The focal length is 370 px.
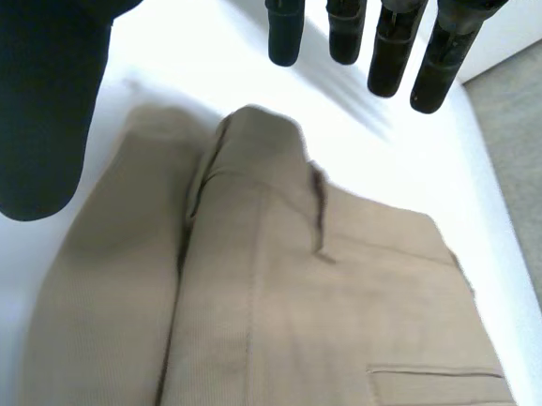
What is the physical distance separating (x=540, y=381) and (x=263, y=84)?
516 millimetres

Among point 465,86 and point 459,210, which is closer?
point 459,210

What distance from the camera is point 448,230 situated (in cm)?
44.5

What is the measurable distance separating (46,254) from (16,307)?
0.022 meters

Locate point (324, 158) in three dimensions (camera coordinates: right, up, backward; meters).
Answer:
(0.045, 0.037, -0.311)

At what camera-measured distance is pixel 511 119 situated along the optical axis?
29.02 inches

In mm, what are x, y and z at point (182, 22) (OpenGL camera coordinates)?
(-61, 124, -251)

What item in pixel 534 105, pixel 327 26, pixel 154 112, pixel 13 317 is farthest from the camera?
pixel 534 105

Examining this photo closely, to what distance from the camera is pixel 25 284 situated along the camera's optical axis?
0.477ft

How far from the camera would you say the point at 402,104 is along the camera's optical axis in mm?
485

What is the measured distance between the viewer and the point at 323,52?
37.6cm

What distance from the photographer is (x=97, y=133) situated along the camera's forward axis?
0.596ft

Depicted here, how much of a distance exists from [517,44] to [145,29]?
81.7 cm

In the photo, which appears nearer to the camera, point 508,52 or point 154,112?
point 154,112

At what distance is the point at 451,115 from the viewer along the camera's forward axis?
0.646 m

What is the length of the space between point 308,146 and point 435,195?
234 mm

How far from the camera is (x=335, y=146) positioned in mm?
331

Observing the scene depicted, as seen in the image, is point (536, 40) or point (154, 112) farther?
point (536, 40)

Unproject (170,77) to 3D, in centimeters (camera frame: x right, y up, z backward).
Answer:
(-6.2, 7.8, -22.6)

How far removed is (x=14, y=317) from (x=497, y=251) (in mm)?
596

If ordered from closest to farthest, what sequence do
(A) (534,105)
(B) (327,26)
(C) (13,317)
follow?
(C) (13,317), (B) (327,26), (A) (534,105)

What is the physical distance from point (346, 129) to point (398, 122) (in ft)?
0.433

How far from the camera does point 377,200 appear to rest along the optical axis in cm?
34.9
